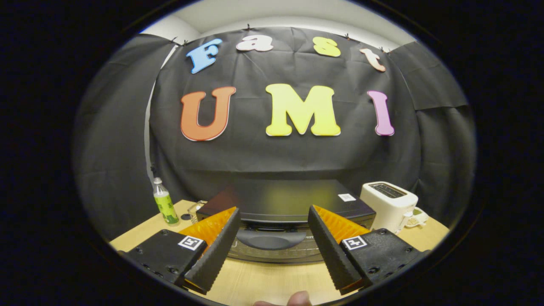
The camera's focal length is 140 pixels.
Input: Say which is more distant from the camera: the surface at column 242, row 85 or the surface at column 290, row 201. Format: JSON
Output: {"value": "surface at column 242, row 85"}
